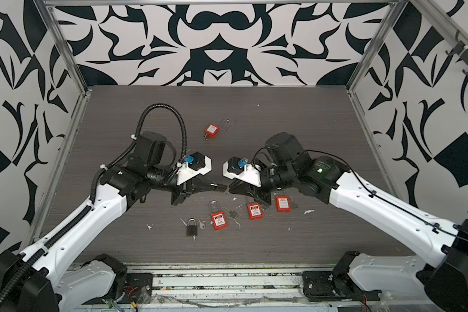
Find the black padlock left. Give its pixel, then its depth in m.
(192, 229), 0.852 m
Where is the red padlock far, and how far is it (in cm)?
(212, 129), 108.1 cm
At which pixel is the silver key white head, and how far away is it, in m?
(233, 214), 0.884 m
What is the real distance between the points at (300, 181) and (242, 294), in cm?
39.4
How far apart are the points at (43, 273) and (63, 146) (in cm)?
78.5
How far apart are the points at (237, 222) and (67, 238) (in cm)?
54.4
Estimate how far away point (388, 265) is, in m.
0.561
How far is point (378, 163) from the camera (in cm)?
104.3
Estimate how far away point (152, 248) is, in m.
0.829
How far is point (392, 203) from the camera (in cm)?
48.0
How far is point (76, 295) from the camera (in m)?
0.535
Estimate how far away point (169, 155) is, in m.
0.648
